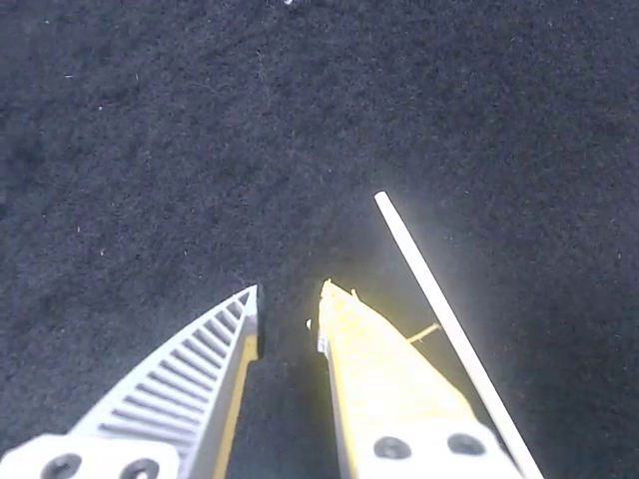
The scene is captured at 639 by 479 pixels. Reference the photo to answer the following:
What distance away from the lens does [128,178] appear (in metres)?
0.178

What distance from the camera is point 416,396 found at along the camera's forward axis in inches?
3.56

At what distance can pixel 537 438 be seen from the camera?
0.170 metres

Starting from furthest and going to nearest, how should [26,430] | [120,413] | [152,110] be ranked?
[152,110] > [26,430] > [120,413]

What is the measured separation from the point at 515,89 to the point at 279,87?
10.9 cm

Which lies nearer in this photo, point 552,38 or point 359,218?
point 359,218

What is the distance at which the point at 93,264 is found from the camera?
16.8cm

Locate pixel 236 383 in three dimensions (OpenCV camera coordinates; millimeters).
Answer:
(-19, 34, 105)

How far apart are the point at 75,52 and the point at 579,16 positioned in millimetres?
237

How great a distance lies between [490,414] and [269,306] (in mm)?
91

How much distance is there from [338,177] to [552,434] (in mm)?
129

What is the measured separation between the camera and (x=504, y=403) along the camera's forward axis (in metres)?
0.172

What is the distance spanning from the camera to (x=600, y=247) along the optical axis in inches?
7.61

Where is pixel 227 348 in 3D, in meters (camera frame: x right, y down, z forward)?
(-0.021, 0.026, 0.105)

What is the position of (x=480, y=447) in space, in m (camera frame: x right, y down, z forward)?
(0.027, 0.036, 0.077)

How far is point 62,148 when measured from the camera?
0.178 metres

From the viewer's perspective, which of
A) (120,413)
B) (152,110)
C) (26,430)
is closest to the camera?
(120,413)

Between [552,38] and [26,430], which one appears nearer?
[26,430]

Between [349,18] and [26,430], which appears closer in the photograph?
[26,430]

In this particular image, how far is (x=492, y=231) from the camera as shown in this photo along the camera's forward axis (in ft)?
0.624

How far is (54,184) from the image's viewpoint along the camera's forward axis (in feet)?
0.571

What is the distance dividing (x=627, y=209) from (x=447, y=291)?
0.093m

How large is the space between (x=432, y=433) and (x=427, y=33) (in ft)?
0.620
